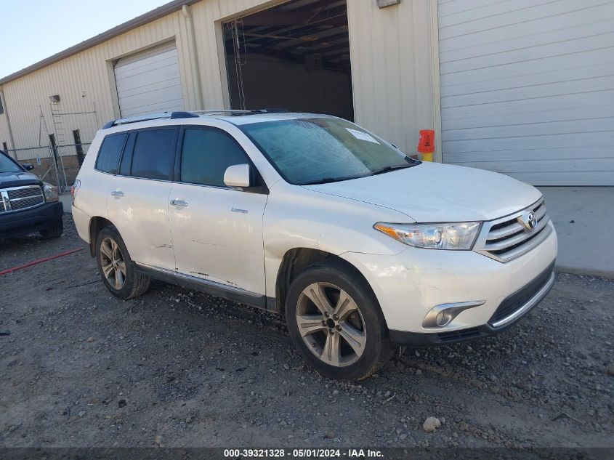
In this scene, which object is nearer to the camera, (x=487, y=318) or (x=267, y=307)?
(x=487, y=318)

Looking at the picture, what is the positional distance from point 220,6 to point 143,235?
26.3 feet

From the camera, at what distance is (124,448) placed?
9.62 ft

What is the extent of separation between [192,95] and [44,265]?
6.29 meters

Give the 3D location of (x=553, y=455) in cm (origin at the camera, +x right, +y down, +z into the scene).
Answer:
(127, 116, 258)

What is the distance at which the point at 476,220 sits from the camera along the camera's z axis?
3000mm

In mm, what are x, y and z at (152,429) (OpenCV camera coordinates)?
(-953, 1231, 3084)

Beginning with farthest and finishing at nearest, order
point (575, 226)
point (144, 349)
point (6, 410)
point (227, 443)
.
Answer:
point (575, 226)
point (144, 349)
point (6, 410)
point (227, 443)

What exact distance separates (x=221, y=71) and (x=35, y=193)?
196 inches

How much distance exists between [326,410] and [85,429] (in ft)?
4.99

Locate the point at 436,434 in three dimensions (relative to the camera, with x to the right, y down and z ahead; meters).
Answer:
(0.73, 1.16, 2.83)

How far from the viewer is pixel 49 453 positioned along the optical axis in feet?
9.66

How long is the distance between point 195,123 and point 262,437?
107 inches

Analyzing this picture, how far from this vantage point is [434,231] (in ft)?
9.70

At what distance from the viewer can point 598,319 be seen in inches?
160

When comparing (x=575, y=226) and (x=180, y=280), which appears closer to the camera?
(x=180, y=280)

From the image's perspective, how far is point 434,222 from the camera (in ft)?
9.68

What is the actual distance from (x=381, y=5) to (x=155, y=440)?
776 centimetres

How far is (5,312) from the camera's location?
18.1 feet

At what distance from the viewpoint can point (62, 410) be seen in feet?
11.2

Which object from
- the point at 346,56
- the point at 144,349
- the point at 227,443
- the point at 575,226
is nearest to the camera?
the point at 227,443

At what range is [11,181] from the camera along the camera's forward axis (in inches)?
334

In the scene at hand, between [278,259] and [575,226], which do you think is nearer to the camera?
[278,259]
